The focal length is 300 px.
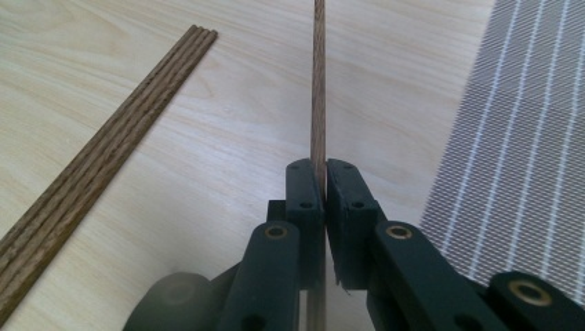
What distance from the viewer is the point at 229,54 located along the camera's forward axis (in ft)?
0.613

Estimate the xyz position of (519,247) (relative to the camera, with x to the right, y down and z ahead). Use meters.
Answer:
(0.098, 0.036, 0.129)

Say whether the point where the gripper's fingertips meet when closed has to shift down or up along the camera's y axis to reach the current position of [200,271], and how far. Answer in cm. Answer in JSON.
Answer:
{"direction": "down", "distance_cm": 4.1}

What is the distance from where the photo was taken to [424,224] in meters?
0.136

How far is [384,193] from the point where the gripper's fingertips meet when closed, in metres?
0.048

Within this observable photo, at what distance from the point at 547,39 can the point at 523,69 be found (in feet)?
0.095

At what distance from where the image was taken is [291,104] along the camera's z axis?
169mm

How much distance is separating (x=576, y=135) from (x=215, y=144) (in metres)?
0.182

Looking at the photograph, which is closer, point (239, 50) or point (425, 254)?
point (425, 254)

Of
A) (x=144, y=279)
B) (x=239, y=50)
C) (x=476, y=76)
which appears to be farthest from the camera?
(x=239, y=50)

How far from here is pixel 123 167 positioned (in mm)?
159

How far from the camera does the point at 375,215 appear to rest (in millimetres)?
74

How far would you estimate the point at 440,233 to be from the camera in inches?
5.26

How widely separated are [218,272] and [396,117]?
11.8 centimetres

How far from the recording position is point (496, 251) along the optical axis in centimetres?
12.9

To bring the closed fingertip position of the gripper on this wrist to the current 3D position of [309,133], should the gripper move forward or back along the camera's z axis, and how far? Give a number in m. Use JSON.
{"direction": "forward", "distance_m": 0.048}

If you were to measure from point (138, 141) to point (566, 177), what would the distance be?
21.5cm

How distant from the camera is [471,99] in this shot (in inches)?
6.30

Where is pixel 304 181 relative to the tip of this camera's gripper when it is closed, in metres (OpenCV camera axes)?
(-0.005, -0.002, -0.024)

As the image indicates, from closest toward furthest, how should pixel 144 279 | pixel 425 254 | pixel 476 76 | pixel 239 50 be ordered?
pixel 425 254 → pixel 144 279 → pixel 476 76 → pixel 239 50

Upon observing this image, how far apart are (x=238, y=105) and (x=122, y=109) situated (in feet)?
0.218

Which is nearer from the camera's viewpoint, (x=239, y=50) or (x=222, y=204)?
(x=222, y=204)

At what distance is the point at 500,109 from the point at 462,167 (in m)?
0.042

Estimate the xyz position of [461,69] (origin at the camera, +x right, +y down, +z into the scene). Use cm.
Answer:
(9.7, -5.4, 17.0)

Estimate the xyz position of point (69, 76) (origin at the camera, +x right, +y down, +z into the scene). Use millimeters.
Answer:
(-142, -57, 190)

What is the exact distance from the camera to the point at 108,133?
0.164m
